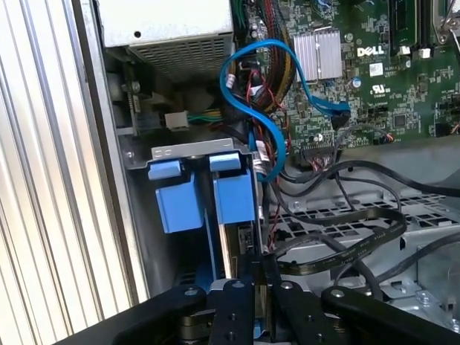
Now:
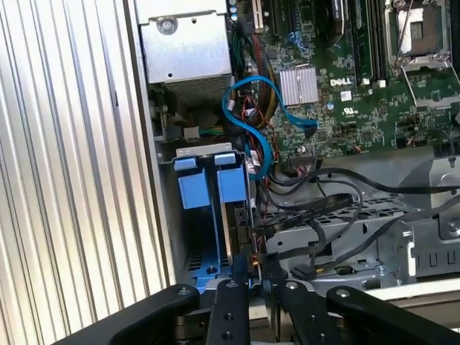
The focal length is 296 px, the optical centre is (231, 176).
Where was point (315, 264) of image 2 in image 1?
hidden
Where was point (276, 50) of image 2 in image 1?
[289, 9]
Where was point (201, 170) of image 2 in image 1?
[188, 178]
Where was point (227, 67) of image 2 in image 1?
[225, 22]
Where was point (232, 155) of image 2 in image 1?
[236, 156]
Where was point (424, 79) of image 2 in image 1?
out of view
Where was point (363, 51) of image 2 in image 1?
[404, 9]
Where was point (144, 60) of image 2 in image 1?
[96, 9]
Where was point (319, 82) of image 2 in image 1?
[344, 52]
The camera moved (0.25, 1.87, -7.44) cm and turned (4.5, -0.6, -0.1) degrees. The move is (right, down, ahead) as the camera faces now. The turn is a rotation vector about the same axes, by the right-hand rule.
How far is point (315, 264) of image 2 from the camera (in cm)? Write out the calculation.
In image 1: hidden, so can't triangulate
Depth by eye ~ 30.0 cm
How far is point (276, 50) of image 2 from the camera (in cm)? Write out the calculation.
In image 1: (289, 9)
Lens distortion: small
With the camera's turn undone = (289, 9) rotated by (-4.5, 0.6, 0.1) degrees = (290, 38)
Disparity in x = 290 - 276 = 14 px
Pixels from centre = 290 - 231 = 59 px
Depth = (focal length * move right - pixels from centre * move ahead) / disparity = (296 * 0.25 - 59 * (-7.44)) / 14 = (74 - (-438.96)) / 14 = 512.96 / 14 = 36.6 cm
